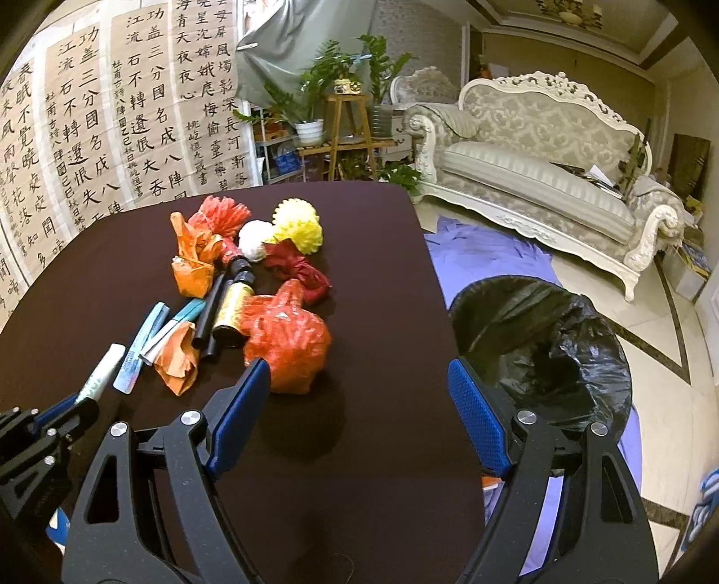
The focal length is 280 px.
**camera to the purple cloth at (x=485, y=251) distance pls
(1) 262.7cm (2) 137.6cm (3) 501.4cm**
2

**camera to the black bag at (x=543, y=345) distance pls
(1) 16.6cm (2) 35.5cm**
2

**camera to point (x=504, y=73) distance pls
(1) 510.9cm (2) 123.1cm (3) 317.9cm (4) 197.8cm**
3

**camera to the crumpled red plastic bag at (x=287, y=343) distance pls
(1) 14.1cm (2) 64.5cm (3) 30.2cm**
1

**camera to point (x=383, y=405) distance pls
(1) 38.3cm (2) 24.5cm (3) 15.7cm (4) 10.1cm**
3

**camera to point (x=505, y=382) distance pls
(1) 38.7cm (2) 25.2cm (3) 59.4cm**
1

